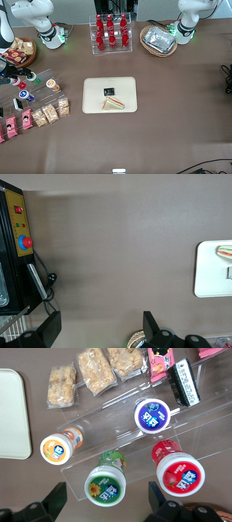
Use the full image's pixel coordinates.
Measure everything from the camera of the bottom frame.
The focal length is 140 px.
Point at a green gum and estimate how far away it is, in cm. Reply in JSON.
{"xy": [106, 483], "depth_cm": 18.2}
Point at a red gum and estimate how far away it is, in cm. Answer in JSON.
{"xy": [177, 469], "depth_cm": 16.8}
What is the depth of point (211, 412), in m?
0.36
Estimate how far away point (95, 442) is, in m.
0.42
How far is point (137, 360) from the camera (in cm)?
30.1
